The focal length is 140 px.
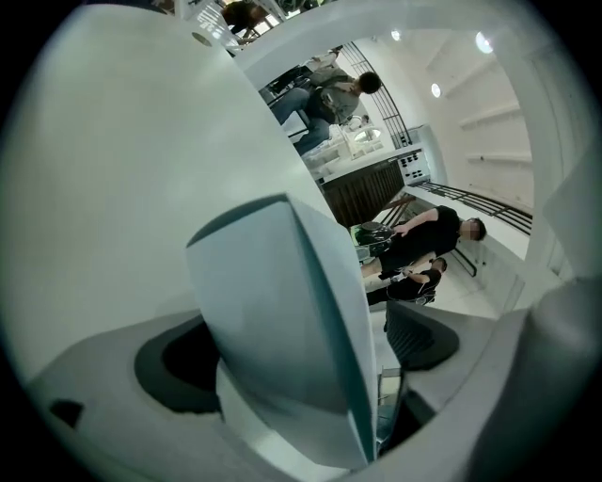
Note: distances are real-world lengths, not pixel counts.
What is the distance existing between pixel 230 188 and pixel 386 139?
6.652 m

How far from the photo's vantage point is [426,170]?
541.9 cm

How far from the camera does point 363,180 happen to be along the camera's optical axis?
3.264 metres

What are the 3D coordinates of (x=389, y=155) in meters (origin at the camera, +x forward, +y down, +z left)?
(1.986, -1.396, -1.441)

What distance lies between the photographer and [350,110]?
1097 millimetres

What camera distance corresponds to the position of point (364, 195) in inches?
129.40

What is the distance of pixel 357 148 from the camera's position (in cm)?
234.9

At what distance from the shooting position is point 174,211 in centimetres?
8.2

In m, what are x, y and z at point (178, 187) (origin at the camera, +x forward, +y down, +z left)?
(0.086, -0.040, 0.099)

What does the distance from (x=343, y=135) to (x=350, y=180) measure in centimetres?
87.6

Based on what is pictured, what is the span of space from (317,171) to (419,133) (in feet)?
20.716

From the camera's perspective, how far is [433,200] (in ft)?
9.149

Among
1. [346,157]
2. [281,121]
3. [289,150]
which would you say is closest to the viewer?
[289,150]

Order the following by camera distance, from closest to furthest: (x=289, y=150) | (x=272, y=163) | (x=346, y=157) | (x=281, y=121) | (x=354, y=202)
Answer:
(x=272, y=163)
(x=289, y=150)
(x=281, y=121)
(x=346, y=157)
(x=354, y=202)

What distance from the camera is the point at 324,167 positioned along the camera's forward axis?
265.0 cm

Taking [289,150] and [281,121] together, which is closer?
[289,150]

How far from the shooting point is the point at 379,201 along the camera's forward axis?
3721mm

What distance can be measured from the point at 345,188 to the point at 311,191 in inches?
111.03

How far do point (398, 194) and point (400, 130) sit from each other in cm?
304.2

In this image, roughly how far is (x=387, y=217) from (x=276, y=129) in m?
3.801

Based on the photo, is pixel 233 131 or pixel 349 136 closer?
pixel 233 131

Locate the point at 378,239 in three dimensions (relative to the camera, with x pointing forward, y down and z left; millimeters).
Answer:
(1065, 9, -596)
